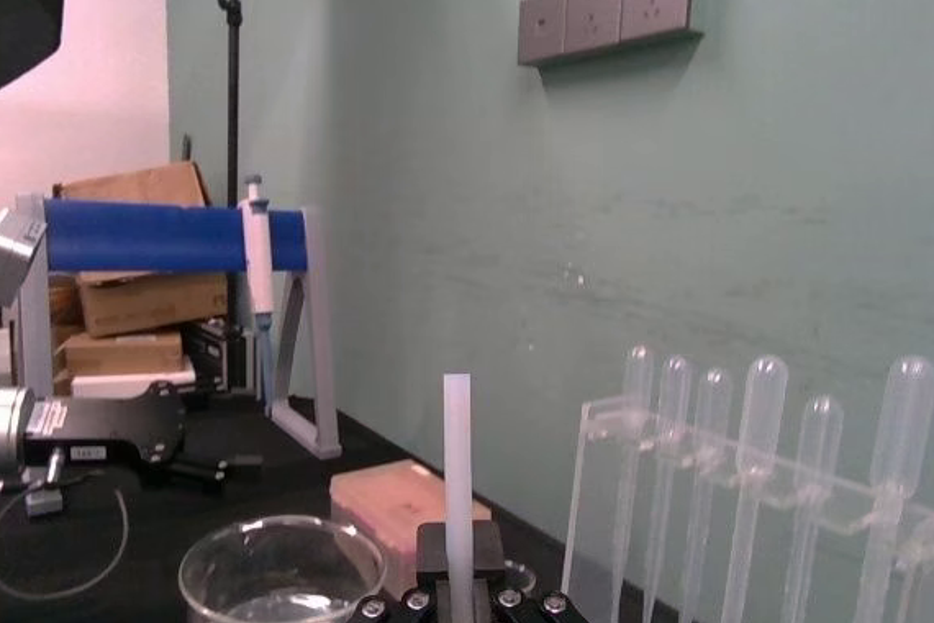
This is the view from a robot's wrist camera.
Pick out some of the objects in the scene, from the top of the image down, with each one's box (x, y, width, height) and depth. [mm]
1. cardboard box: [56, 162, 170, 176], 1806 mm
2. cardboard box: [62, 331, 122, 46], 1779 mm
3. cardboard box: [329, 459, 163, 138], 506 mm

